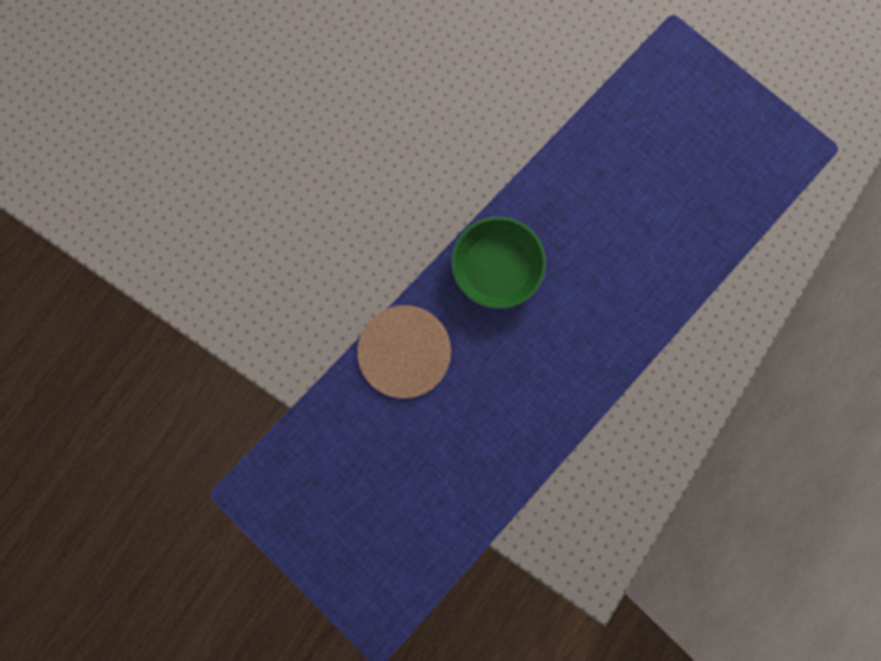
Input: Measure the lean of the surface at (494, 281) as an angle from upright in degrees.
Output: about 90 degrees
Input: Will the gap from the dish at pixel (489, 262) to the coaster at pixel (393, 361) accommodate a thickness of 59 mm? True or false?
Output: false
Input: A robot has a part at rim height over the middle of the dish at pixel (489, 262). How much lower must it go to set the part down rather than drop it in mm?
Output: about 16 mm
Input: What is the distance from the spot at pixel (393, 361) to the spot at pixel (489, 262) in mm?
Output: about 132 mm
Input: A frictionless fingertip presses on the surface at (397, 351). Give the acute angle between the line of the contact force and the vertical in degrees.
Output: about 0 degrees
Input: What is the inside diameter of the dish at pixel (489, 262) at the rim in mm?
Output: about 82 mm
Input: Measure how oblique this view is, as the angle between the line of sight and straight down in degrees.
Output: about 8 degrees
